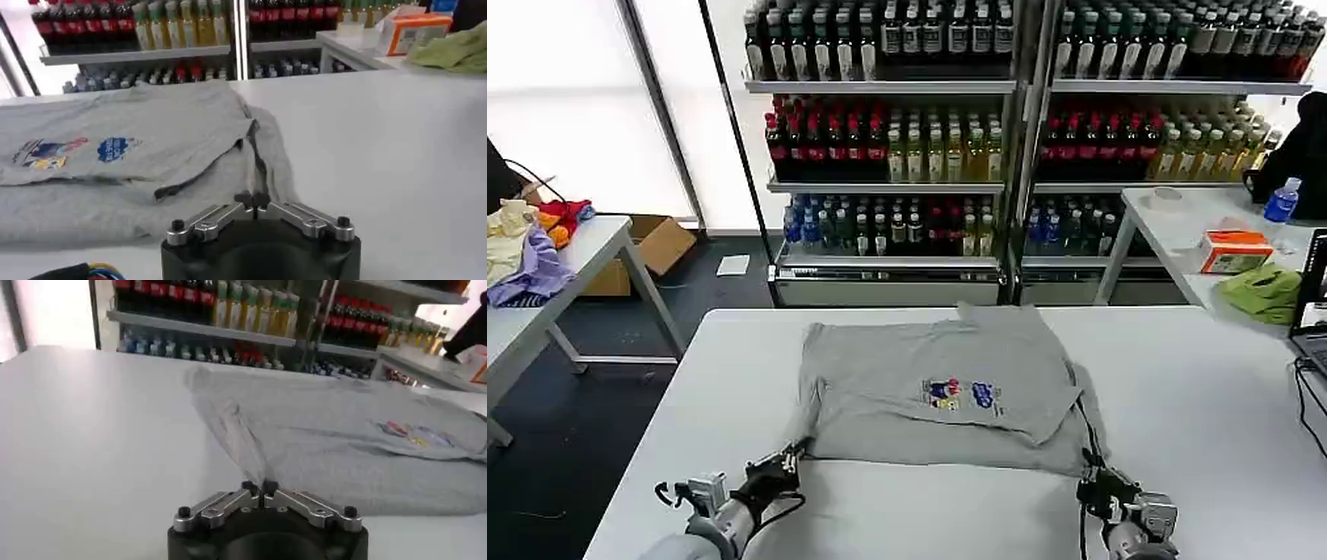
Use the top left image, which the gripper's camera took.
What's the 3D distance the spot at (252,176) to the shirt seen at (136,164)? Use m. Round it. 0.13 m.
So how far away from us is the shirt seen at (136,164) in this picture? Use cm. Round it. 29 cm.
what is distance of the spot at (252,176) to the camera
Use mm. 267 mm.
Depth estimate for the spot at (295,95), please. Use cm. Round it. 46 cm.
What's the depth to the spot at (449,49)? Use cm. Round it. 56 cm.
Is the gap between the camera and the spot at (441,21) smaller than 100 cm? Yep.
